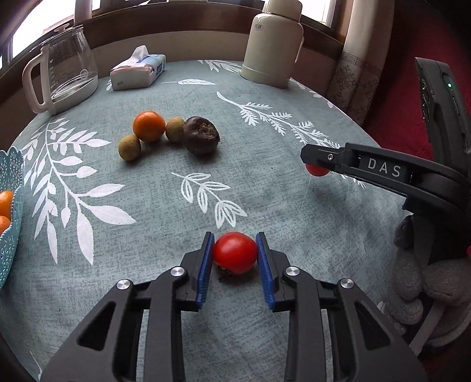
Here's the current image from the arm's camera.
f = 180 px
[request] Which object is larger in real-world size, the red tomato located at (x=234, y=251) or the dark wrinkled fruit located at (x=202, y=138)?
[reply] The dark wrinkled fruit.
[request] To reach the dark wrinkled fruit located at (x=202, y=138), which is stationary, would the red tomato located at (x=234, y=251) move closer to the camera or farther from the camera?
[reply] Farther.
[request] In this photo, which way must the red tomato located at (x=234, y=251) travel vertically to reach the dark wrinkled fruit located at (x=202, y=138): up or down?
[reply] Up.
